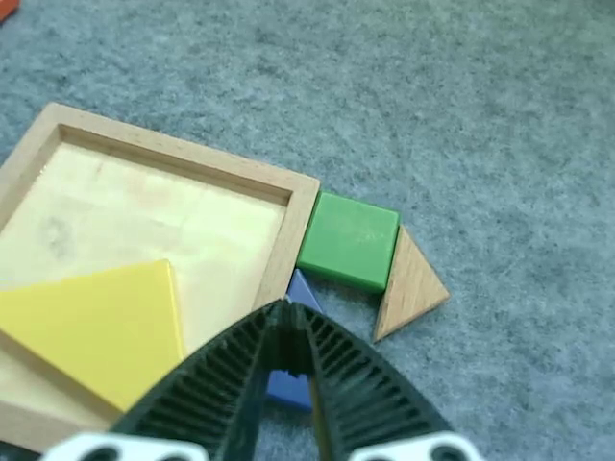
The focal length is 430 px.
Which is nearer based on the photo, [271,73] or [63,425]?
[63,425]

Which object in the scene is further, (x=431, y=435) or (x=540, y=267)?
(x=540, y=267)

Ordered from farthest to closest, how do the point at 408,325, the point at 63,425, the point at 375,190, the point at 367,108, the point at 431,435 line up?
the point at 367,108, the point at 375,190, the point at 408,325, the point at 63,425, the point at 431,435

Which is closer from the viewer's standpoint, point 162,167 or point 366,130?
point 162,167

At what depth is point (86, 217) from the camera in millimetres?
173

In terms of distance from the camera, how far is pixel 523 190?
0.665 feet

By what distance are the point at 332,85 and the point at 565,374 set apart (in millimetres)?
163

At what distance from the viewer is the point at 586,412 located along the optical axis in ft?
0.529

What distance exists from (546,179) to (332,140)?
103 millimetres

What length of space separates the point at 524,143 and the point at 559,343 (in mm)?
98

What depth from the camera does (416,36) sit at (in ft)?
0.789

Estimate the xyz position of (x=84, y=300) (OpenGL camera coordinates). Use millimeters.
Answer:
(-82, -24, -152)

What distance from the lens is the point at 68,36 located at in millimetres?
214

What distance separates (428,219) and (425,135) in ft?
0.151

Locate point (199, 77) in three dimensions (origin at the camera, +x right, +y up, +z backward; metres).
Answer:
(-0.059, 0.075, -0.212)

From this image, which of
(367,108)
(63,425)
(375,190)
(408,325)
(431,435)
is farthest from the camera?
(367,108)

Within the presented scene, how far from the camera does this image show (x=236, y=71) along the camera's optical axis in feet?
0.709

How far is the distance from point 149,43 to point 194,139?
6.3 centimetres

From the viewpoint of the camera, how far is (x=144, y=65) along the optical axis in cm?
21.2

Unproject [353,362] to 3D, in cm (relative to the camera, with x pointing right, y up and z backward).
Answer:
(0.8, -3.0, -9.9)

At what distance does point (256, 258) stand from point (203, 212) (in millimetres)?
30

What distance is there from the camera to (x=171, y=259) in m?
0.168

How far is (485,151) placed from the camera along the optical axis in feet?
0.691
